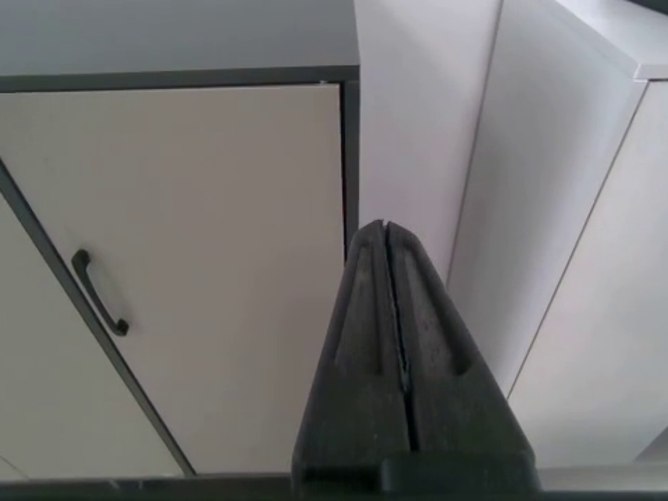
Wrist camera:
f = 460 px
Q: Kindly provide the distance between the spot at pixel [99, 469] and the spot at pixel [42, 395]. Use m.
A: 0.241 m
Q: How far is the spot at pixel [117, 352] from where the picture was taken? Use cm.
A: 52.0 cm
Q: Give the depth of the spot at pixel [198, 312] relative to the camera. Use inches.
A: 18.3 in
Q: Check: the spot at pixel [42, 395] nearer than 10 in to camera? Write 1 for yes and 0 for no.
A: 0
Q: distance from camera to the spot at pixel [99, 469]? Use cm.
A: 76.4 cm
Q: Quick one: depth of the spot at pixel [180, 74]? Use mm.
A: 301 mm
